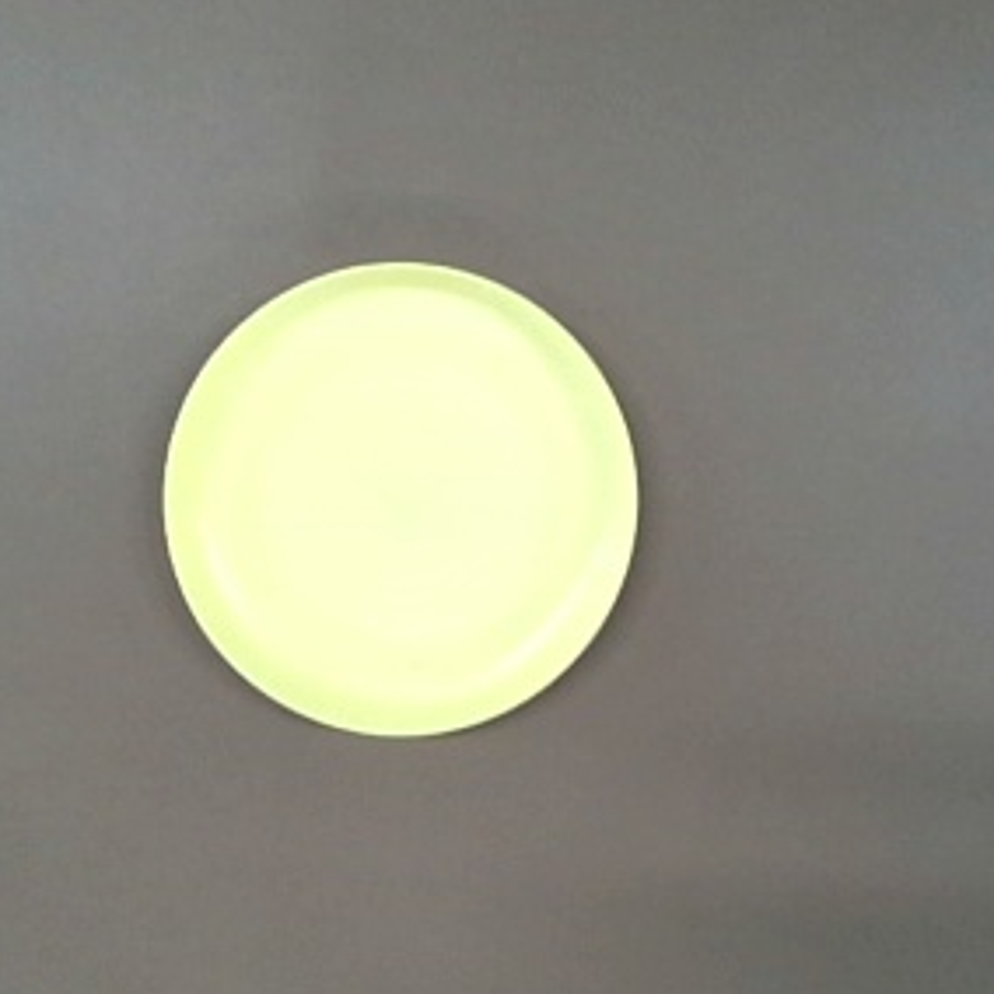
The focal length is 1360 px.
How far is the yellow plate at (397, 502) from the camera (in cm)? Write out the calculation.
True size ~ 18.6 cm
Opposite edges: (400, 264), (400, 733)
Size in the image = 733 - 264 = 469 px
Distance = focal length * true size / size in the image = 1360 * 18.6 / 469 = 53.9 cm
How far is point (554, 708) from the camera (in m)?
0.560
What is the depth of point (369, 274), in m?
0.522
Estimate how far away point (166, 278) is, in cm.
54.0
